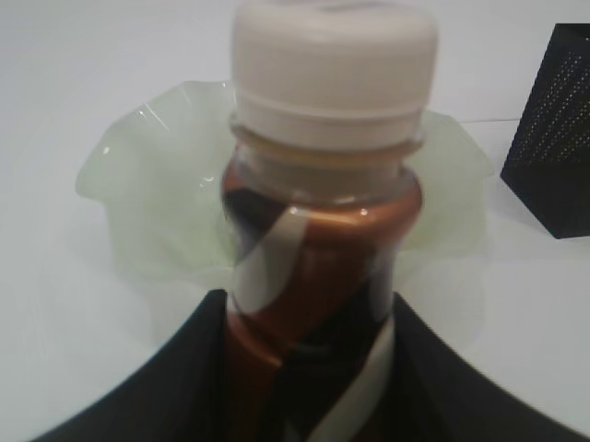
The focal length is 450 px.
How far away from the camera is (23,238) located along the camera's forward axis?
0.889 ft

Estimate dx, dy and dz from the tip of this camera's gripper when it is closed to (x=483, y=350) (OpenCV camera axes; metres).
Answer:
(0.087, 0.037, 0.097)

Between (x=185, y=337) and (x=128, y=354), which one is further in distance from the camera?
(x=128, y=354)

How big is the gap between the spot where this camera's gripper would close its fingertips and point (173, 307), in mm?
130

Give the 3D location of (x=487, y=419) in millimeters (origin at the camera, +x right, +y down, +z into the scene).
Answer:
(27, 31, 66)

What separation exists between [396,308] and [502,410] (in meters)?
0.039

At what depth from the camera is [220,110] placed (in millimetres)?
318

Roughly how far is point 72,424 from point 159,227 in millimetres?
180

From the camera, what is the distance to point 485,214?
302mm

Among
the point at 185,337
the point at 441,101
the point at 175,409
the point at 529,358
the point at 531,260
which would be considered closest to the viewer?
the point at 175,409

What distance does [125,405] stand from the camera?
7.0cm

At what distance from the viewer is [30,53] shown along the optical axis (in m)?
0.505

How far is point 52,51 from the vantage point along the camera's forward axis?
0.513m

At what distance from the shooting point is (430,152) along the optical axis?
0.283 m

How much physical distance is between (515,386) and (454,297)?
0.171 ft

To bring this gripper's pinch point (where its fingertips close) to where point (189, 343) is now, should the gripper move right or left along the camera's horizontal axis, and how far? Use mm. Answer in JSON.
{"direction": "left", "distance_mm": 23}

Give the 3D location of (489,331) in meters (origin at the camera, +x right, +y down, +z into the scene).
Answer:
(0.096, 0.063, 0.226)

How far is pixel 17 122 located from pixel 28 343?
0.789 ft

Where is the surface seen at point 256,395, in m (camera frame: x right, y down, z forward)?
(-0.008, 0.037, 0.089)

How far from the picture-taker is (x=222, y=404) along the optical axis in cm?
9.9

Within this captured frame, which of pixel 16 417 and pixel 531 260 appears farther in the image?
pixel 531 260

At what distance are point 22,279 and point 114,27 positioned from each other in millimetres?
437

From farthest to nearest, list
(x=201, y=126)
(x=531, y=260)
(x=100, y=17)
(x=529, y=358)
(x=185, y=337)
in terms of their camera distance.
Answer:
(x=100, y=17) > (x=201, y=126) > (x=531, y=260) > (x=529, y=358) > (x=185, y=337)

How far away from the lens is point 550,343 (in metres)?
0.222

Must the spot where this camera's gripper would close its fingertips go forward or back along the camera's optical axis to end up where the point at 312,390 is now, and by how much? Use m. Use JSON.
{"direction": "back", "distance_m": 0.035}

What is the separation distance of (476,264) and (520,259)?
2.8 cm
